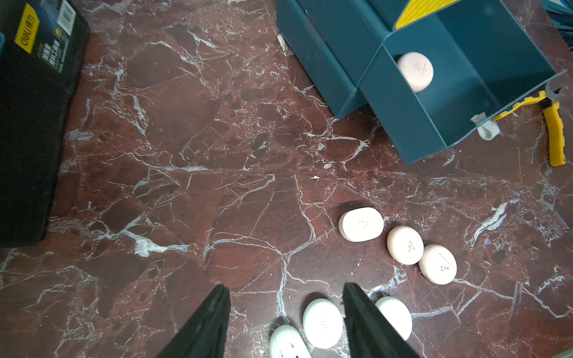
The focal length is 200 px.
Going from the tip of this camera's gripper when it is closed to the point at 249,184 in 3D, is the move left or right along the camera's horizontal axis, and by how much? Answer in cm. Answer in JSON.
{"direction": "left", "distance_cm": 5.3}

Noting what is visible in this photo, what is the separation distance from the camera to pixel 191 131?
30.7cm

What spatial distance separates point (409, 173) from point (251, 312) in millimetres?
307

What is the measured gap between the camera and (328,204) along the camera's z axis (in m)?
0.30

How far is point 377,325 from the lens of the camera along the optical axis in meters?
0.07

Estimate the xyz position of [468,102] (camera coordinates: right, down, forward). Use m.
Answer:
(0.255, -0.099, 0.279)

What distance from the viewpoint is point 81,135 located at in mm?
288

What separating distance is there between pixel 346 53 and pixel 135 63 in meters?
0.33

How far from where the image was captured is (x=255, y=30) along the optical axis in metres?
0.37

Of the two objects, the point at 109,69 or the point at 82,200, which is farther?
the point at 109,69

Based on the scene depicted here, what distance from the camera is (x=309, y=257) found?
28.0 centimetres

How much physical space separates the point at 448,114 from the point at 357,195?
15.7cm

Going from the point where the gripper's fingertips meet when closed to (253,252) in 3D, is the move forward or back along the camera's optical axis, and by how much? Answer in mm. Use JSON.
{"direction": "forward", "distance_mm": 179}

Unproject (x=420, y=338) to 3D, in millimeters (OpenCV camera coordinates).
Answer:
(181, 202, 269)

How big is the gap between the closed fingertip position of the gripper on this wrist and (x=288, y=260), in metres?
0.19

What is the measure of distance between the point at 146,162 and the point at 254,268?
208 mm

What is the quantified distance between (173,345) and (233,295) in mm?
221

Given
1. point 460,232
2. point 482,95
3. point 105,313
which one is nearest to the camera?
point 105,313

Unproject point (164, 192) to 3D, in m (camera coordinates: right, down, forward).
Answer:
(-0.171, 0.018, 0.281)

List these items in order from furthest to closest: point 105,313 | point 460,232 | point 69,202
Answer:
point 460,232, point 69,202, point 105,313

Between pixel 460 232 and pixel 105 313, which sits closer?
pixel 105 313

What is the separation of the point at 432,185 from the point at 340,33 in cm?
26.1

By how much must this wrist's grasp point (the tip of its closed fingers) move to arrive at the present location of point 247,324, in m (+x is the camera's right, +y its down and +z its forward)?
(-0.048, 0.122, 0.157)

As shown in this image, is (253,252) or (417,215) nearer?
(253,252)

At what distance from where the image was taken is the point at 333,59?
0.28 m

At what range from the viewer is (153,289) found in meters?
0.25

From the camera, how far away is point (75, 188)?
27.0cm
